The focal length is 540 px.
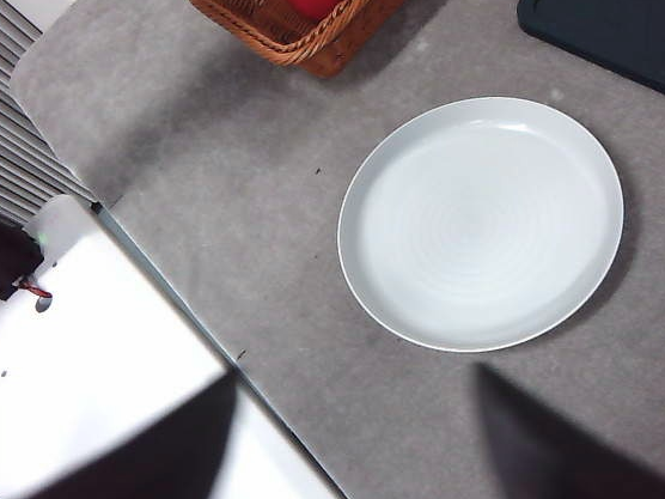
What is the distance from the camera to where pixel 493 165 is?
377 millimetres

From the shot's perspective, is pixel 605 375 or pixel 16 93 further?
pixel 16 93

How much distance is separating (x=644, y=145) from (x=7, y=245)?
525 mm

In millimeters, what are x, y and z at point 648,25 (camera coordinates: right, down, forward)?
(220, -156, 368)

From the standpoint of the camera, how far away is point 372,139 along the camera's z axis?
434 mm

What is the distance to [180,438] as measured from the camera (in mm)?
89

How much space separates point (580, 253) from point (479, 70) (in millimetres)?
172

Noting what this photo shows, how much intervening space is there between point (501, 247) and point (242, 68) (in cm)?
32.0

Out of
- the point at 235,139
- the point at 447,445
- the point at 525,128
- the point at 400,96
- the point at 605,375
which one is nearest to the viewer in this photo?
the point at 605,375

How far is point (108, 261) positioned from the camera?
1.636ft

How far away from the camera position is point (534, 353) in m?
0.321

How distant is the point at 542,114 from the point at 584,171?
0.050 m

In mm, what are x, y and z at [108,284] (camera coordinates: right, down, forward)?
(-198, 31, 488)

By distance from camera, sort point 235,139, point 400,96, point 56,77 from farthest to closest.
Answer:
point 56,77
point 235,139
point 400,96

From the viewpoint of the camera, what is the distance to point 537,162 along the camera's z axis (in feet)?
1.192

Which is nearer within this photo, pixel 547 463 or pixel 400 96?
pixel 547 463

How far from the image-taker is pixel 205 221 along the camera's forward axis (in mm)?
473

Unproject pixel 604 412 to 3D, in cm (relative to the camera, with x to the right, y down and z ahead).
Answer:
(15.1, 9.0, 29.4)

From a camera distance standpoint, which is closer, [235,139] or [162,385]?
[162,385]

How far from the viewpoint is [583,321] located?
316 mm

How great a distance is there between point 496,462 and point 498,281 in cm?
25.6

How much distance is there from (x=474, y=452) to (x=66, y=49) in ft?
2.147

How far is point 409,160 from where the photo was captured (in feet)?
1.330
